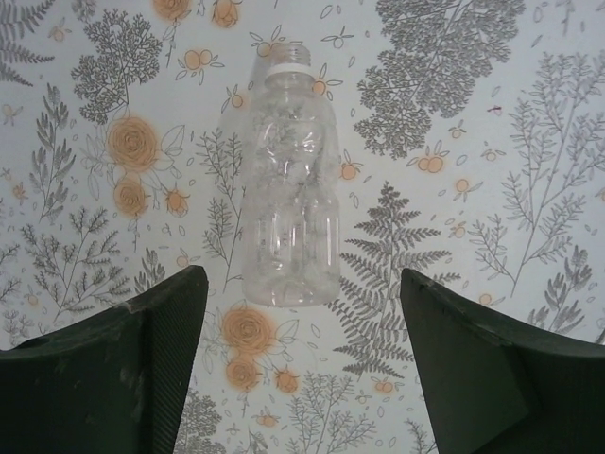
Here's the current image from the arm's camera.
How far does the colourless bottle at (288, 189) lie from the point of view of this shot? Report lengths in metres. 0.274 m
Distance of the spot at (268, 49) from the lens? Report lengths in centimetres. 25.3 cm
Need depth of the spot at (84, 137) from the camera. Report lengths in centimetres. 28.4 cm
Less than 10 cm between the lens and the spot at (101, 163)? no
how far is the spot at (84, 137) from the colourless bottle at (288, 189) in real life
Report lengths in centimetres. 16.4 cm
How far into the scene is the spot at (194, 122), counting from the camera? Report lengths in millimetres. 271 mm
